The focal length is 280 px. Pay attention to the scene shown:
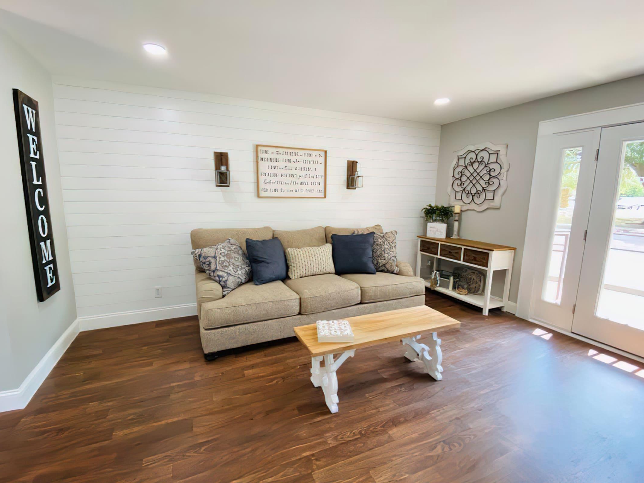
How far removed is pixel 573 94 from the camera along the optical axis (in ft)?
9.68

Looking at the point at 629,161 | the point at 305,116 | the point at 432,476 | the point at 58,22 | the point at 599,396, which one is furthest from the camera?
the point at 305,116

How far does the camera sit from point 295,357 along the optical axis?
2.52 metres

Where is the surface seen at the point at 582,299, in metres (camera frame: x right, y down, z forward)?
(2.60, 0.58, 2.92)

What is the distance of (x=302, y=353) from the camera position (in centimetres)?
259

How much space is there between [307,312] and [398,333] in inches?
39.5

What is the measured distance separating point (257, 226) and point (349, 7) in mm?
2371

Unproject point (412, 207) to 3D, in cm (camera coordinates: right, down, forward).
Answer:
(141, -53, 445)

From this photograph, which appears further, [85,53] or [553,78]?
[553,78]

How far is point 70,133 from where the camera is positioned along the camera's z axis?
260 cm

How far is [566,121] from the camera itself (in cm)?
300

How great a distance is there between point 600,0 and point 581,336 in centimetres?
289

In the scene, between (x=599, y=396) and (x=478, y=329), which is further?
(x=478, y=329)

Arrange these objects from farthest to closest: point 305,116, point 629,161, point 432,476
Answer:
point 305,116 > point 629,161 > point 432,476

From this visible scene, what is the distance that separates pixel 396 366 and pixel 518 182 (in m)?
2.67

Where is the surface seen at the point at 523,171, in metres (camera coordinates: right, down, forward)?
(2.36, -0.82, 3.40)

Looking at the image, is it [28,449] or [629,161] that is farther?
[629,161]

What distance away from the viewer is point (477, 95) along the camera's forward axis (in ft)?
10.1

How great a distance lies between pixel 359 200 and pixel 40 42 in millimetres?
3418

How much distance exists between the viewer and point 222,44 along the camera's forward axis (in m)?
2.04

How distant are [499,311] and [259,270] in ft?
10.0

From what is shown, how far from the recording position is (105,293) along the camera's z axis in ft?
9.45

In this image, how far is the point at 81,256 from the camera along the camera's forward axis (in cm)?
276
